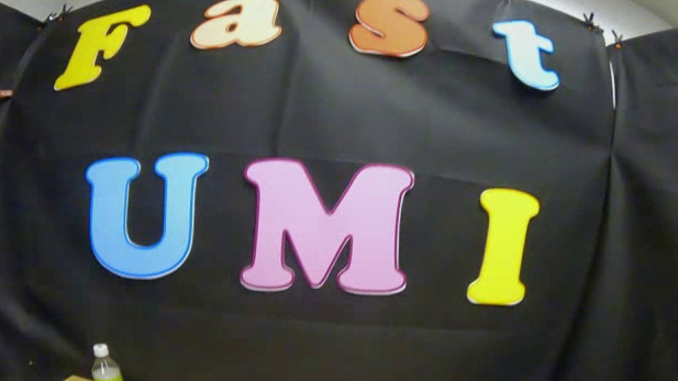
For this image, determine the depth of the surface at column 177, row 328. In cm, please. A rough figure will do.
~71 cm
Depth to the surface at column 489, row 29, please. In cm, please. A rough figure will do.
~84 cm
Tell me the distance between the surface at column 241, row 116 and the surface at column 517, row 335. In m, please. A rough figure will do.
~0.88 m
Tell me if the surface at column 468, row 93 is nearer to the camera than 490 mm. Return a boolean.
false
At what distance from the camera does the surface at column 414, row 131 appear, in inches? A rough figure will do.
~31 in
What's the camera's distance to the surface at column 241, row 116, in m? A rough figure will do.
~0.78 m
